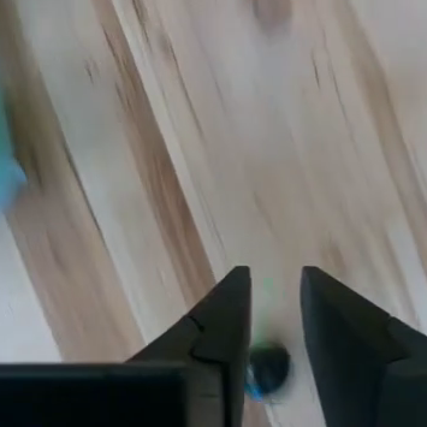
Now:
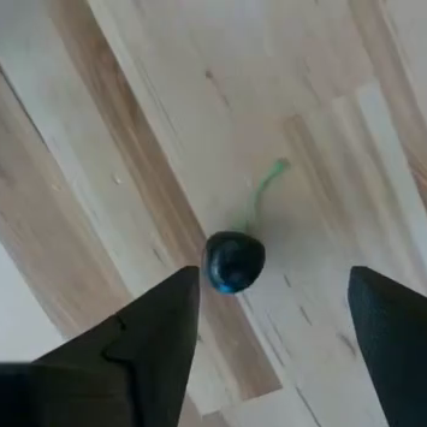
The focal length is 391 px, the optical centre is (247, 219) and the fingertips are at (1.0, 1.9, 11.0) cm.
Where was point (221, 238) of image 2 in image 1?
[255, 349]
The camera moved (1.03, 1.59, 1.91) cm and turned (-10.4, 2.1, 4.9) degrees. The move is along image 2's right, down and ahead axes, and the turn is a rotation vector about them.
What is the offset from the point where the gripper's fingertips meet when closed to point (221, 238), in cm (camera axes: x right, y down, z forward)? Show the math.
Match in image 1: (255, 349)
Lens distortion: small
Corrected for the turn = (255, 349) rotated by (10.4, -2.1, -4.9) degrees = (248, 273)
Disparity in y = 273 − 238 = 35 px
Pixels from centre = 273 − 219 = 54 px
Depth = (focal length × move down − pixels from centre × move ahead) / disparity = (391 × 1.59 − 54 × 1.91) / 35 = (621.69 − 103.14) / 35 = 518.55 / 35 = 14.8 cm
Right of the camera = (x − centre x) × depth / focal length = (221 − 247) × 14.8 / 391 = -1.0 cm
Down from the camera = (y − centre y) × depth / focal length = (238 − 219) × 14.8 / 391 = 0.7 cm
Offset = (right, down, depth) − fingertips = (-1.0, 0.7, 14.8) − (1.0, 1.9, 11.0) = (-2.0, -1.2, 3.8) cm
If I closed now, would that point be between the fingertips? no
